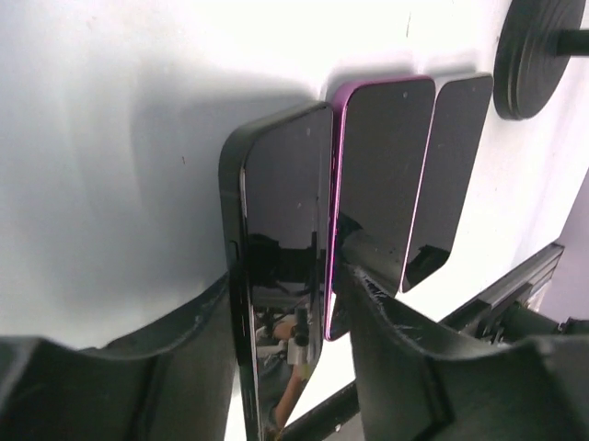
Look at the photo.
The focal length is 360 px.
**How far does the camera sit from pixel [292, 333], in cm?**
15.6 centimetres

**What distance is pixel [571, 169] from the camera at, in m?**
0.538 metres

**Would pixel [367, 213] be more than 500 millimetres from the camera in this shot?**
No

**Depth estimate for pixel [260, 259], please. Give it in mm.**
128 millimetres

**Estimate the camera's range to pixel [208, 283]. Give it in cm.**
14.3 centimetres

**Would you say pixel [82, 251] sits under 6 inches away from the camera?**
Yes

